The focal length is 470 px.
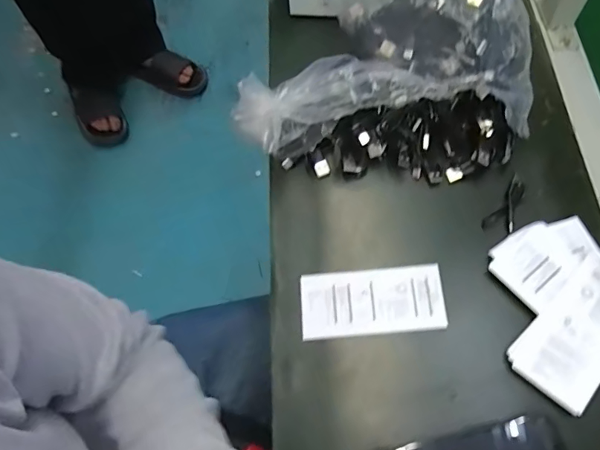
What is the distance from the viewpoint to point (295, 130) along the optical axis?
0.437m

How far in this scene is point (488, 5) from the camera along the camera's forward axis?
1.258 feet

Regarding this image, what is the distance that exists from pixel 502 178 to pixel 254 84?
0.790 ft

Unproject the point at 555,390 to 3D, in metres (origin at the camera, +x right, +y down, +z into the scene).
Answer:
(0.193, 0.125, 0.337)

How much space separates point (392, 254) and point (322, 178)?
0.102 meters

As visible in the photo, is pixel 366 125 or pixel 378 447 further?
pixel 366 125

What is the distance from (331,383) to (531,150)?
0.286 metres

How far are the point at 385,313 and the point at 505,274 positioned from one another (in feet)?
0.351

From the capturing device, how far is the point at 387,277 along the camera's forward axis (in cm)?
40.6

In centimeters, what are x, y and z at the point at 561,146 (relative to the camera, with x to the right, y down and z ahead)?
(25.6, -7.7, 44.0)

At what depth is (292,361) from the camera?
15.05 inches

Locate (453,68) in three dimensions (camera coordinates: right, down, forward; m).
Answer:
(0.135, -0.137, 0.403)

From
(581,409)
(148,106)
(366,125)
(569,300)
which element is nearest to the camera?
(581,409)

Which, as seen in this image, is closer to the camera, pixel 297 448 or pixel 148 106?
pixel 297 448

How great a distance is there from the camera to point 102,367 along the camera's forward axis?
31.6 cm

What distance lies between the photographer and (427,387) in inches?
14.31

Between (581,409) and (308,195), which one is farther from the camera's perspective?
(308,195)

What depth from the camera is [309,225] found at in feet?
1.447

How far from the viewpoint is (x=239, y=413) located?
544 mm

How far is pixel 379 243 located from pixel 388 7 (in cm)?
22.0

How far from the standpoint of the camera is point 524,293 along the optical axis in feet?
1.228

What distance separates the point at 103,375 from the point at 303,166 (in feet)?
0.816

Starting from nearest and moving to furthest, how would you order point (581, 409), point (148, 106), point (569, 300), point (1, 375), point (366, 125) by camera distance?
point (1, 375) → point (581, 409) → point (569, 300) → point (366, 125) → point (148, 106)
